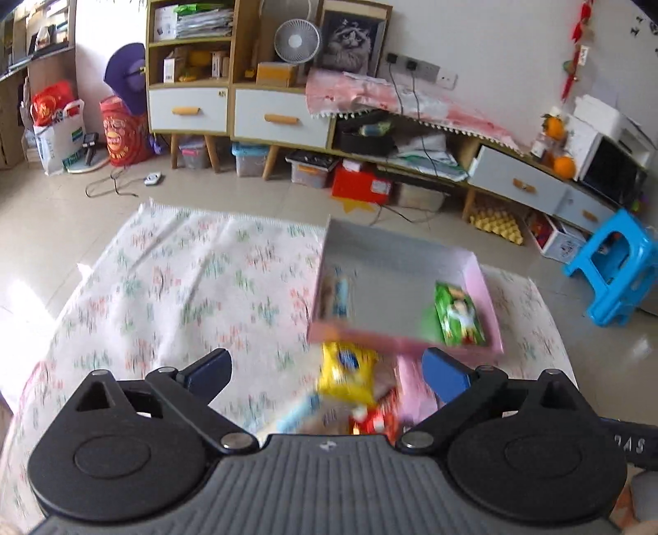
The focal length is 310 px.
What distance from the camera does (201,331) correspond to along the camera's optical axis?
0.333m

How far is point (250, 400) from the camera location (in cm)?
29.0

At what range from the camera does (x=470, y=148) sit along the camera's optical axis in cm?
100.5

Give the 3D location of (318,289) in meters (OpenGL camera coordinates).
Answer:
(-0.009, -0.012, -0.372)

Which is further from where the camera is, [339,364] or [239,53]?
[239,53]

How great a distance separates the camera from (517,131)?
1071 millimetres

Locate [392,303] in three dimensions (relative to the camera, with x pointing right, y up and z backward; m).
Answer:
(0.090, -0.032, -0.411)

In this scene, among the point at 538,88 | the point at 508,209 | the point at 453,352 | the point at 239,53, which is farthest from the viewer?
the point at 508,209

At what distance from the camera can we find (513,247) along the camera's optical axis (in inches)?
46.60

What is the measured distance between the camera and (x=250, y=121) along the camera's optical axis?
99.6cm

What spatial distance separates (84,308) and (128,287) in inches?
2.84

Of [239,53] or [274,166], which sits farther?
[274,166]

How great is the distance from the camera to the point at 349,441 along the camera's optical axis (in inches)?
2.40

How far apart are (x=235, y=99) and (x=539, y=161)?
3.972 feet

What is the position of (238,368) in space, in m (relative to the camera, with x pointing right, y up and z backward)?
(-0.094, -0.096, -0.311)

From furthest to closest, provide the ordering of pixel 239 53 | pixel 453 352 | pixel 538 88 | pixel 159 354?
pixel 538 88 → pixel 239 53 → pixel 453 352 → pixel 159 354

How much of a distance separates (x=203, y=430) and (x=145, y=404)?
33mm

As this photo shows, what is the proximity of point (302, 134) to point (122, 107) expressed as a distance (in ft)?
2.797

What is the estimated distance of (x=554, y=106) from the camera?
934 millimetres

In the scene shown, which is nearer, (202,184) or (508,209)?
(202,184)

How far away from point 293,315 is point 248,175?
1.004 metres

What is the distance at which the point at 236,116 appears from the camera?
3.226ft

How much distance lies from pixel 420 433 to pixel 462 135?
1272mm
